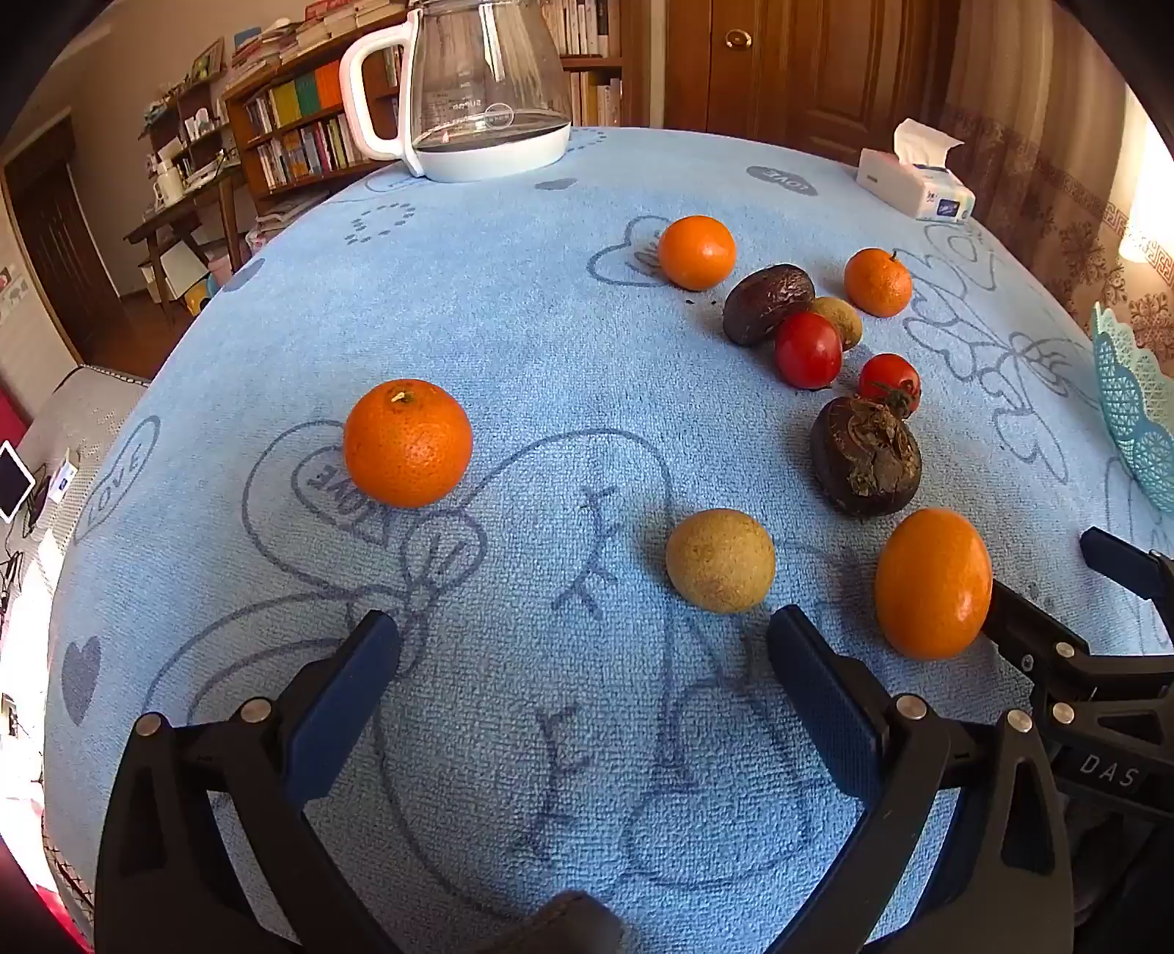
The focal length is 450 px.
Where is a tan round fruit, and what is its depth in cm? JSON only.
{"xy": [720, 559], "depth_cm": 10.1}
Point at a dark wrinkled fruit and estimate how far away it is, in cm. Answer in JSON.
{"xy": [866, 456], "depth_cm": 11.8}
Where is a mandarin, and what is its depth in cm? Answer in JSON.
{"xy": [408, 442], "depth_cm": 11.4}
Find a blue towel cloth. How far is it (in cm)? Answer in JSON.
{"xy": [513, 309], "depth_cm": 19.0}
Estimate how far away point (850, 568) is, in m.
0.118
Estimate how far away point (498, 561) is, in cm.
12.2
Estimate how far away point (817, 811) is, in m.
0.077
